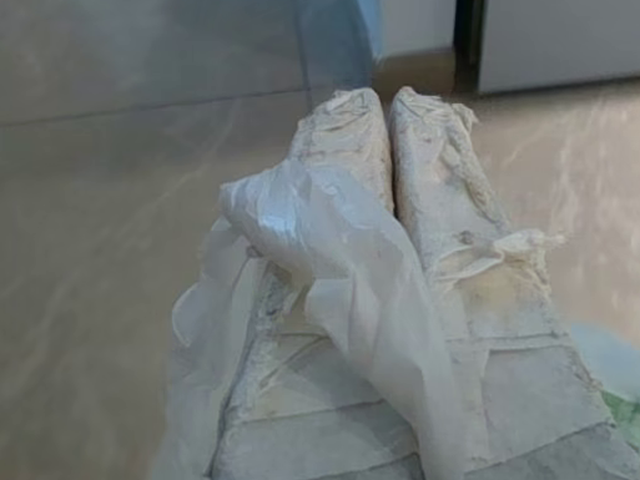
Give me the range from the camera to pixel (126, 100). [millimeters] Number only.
1116

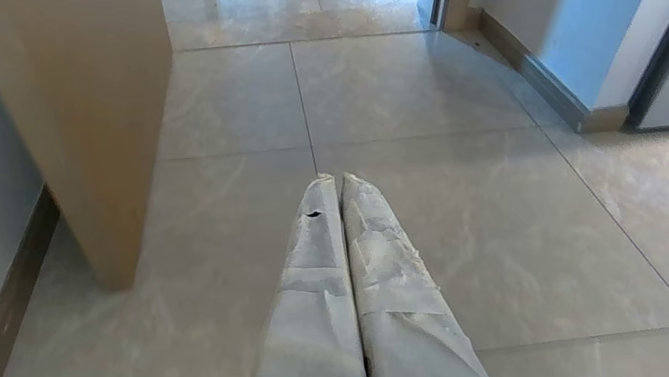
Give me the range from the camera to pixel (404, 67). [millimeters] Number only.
1586

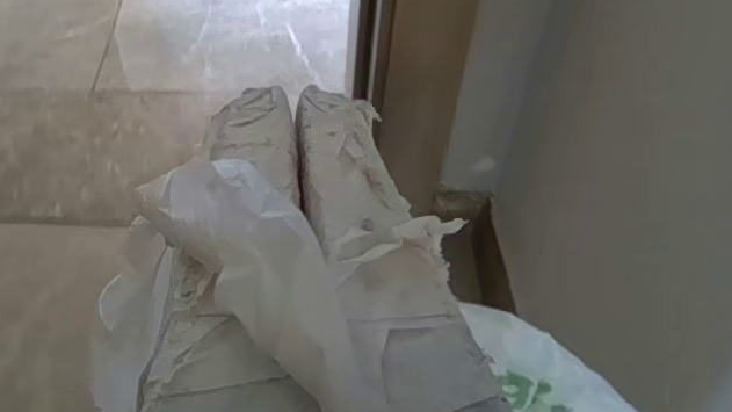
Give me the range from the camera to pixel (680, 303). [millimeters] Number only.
492

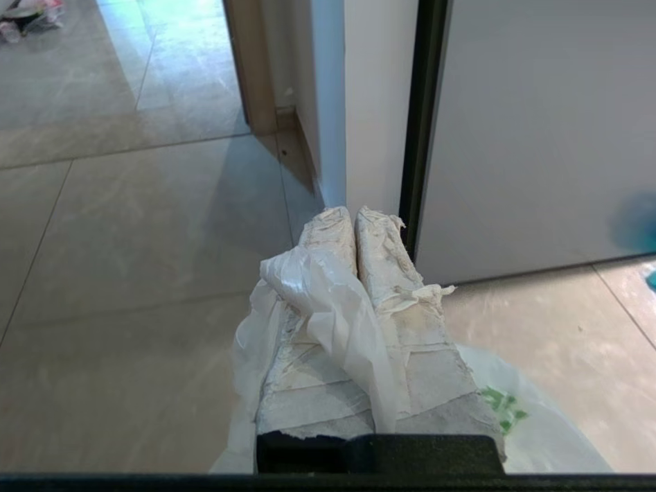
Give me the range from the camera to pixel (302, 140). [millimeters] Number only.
1300

